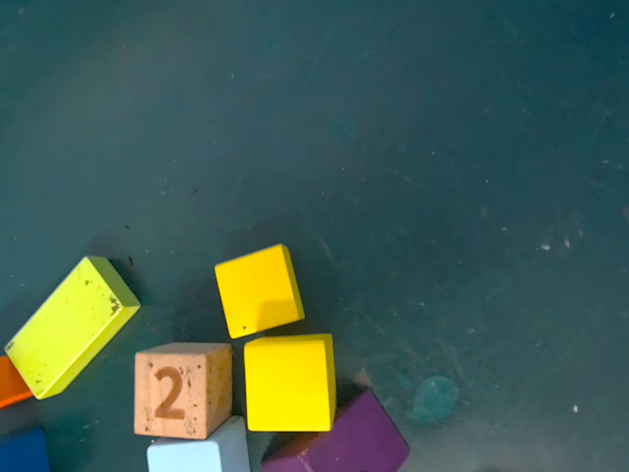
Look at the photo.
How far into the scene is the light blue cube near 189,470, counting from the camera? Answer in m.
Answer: 0.141
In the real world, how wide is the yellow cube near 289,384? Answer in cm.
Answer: 3.2
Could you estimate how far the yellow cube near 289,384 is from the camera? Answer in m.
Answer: 0.136
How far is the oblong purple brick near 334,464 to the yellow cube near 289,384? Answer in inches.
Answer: 1.2
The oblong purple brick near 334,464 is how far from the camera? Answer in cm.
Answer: 13.6
